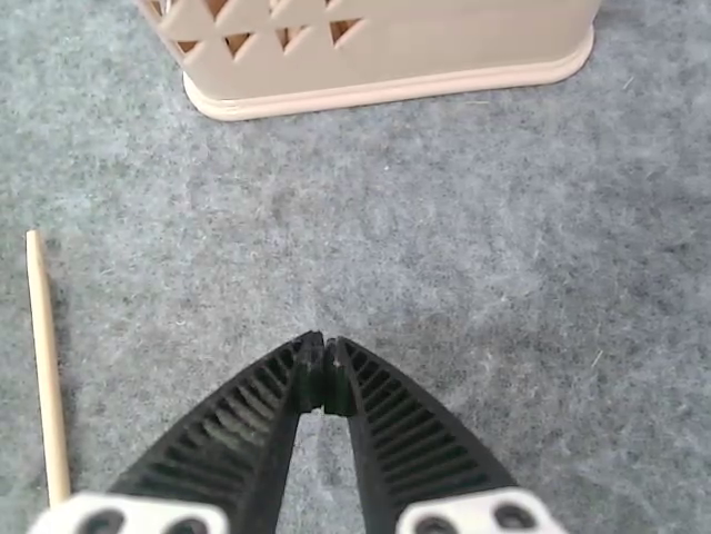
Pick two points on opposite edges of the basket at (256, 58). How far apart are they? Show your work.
Real size ≈ 13.6 cm
Opposite edges: (177, 60), (584, 60)
Apparent size = 584 − 177 = 407 px
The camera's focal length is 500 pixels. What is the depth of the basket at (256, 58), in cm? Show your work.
Depth = focal length × real size ÷ apparent size = 500 × 13.6 ÷ 407 = 16.7 cm
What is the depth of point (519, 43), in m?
0.161
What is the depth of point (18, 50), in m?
0.201
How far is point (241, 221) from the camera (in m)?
0.172
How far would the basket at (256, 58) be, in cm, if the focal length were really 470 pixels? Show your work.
Depth = focal length × real size ÷ apparent size = 470 × 13.6 ÷ 407 = 15.7 cm
